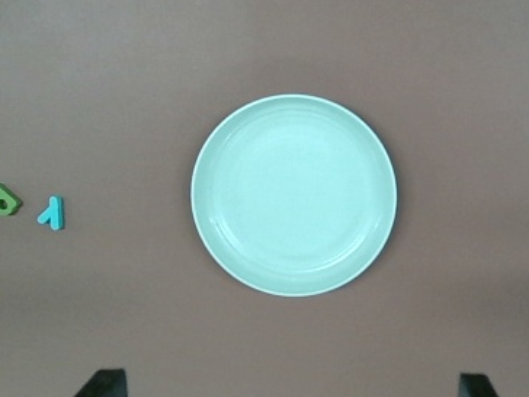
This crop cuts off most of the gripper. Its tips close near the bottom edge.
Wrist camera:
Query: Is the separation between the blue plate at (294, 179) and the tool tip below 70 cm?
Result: yes
